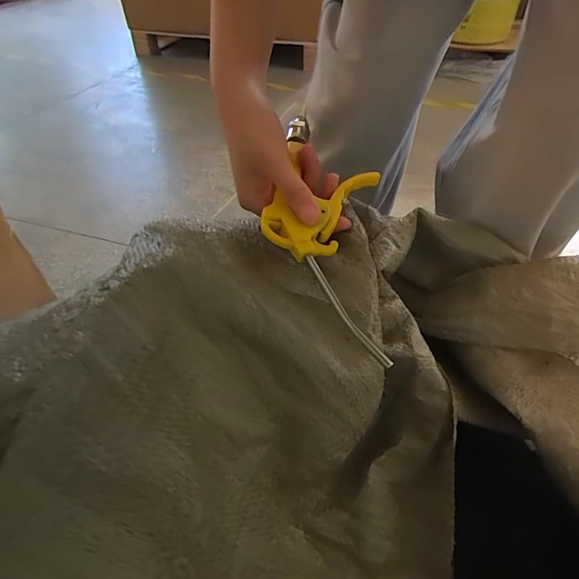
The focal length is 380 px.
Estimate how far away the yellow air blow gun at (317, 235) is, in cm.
29.2
